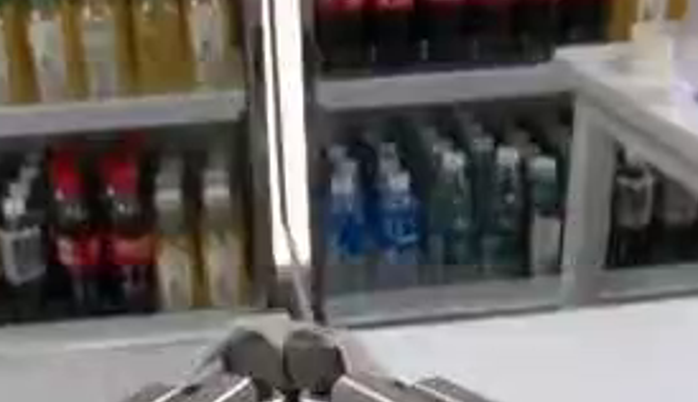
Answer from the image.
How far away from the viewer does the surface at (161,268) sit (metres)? 1.208 metres from the camera.
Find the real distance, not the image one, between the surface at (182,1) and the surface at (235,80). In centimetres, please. I get 12.9 centimetres.
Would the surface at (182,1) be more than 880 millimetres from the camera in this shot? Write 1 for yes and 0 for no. 1
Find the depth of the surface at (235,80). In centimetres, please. 114.9 centimetres or so.
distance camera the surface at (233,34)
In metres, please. Around 1.138 metres.
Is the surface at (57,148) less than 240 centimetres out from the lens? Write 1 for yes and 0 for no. 1
